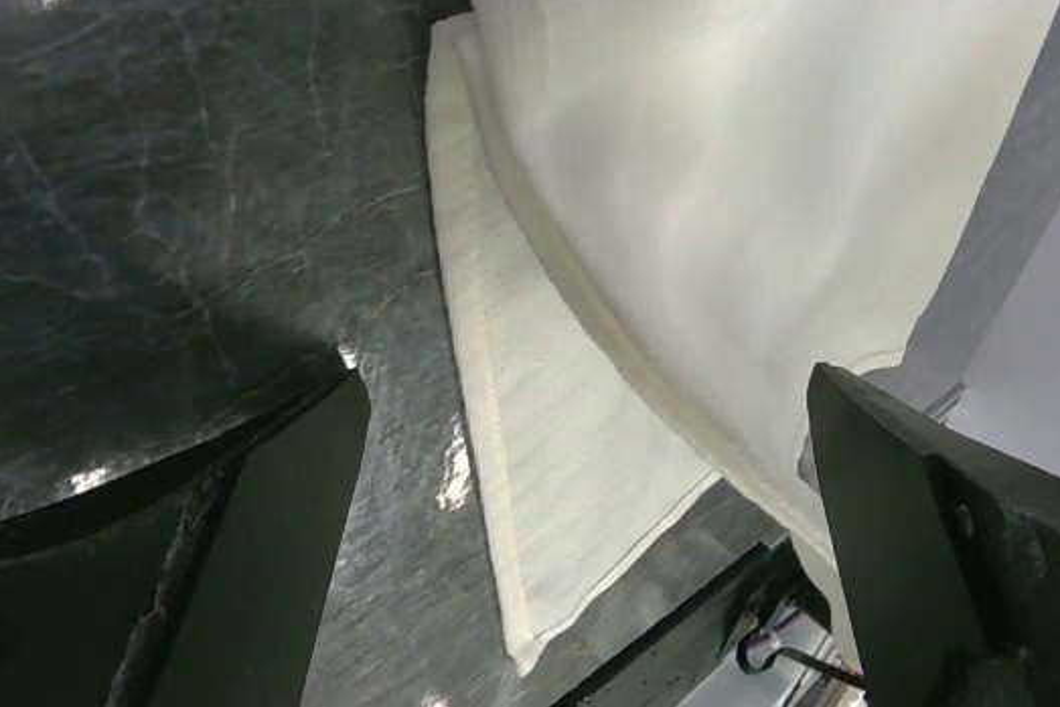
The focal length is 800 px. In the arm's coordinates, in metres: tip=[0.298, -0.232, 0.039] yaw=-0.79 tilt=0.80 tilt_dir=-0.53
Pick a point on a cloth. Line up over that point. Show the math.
Cloth: at (746, 84)
Going straight down, the gripper lands at: (475, 308)
Error right in the image: about 0.073 m
Error up in the image: about 0.029 m
Image right, in the arm's axes = (cos(yaw), sin(yaw)) = (cos(-0.79), sin(-0.79)) = (0.704, -0.710)
Image up, in the arm's axes = (-sin(yaw), cos(yaw)) = (0.710, 0.704)
Move = error right * image right + error up * image up = 0.073 * (0.704, -0.710) + 0.029 * (0.710, 0.704) = (0.072, -0.031) m
New position = tip + move = (0.298, -0.232) + (0.072, -0.031) = (0.370, -0.263) m
Distance to move = sqrt(0.072^2 + (-0.031)^2) = 0.078 m
Already lined up (within 0.02 m)? 0.078 >= 0.02, so no
